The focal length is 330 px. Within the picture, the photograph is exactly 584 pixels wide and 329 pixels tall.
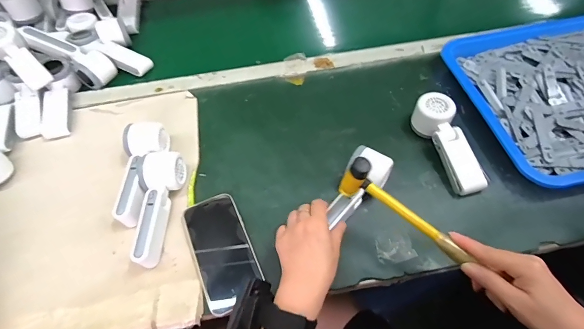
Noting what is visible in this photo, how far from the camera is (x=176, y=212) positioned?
0.500 m

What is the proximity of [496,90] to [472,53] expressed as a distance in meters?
0.103

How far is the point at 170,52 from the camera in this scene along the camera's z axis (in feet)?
2.975

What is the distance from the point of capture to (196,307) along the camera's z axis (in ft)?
1.423

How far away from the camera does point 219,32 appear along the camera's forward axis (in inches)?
37.28

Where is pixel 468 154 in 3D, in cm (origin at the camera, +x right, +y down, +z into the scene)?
(26.7, -1.6, 50.6)

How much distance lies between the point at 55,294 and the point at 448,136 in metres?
0.598

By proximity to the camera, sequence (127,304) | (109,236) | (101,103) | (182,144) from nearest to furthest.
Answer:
(127,304)
(109,236)
(182,144)
(101,103)

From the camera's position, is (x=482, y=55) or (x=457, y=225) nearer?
(x=457, y=225)

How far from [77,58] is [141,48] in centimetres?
24.5

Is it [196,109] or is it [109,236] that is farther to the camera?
[196,109]

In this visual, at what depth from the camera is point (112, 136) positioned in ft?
1.923

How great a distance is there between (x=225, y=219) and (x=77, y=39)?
19.60 inches

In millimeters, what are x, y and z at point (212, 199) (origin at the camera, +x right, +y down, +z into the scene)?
(-120, 52, 500)

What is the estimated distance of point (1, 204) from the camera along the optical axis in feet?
1.686

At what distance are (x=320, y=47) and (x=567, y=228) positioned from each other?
4.171 ft

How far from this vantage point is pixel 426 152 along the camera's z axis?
0.539m

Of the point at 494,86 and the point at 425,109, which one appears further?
the point at 494,86

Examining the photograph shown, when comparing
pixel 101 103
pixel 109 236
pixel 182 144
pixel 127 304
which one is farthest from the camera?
pixel 101 103

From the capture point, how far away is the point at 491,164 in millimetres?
526

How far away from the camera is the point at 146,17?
843mm

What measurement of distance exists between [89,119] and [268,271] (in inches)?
17.29

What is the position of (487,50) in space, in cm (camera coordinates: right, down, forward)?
(37.4, -21.8, 63.8)
